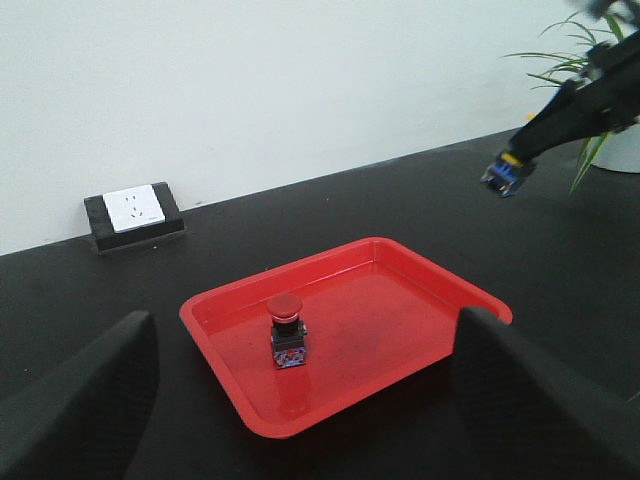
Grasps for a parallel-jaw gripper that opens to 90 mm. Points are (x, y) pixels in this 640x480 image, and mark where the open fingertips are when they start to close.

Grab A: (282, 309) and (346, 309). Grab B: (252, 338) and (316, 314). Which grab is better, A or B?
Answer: B

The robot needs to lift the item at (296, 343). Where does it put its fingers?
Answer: [[260, 329], [313, 323]]

